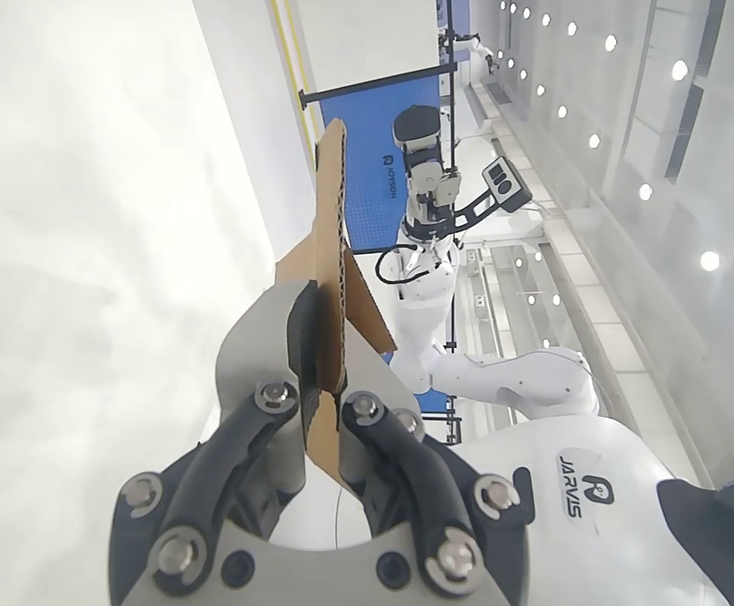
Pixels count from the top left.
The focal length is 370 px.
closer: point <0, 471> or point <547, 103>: Point <0, 471>
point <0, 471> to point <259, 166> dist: 2.130 m
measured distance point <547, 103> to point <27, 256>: 7.979 m
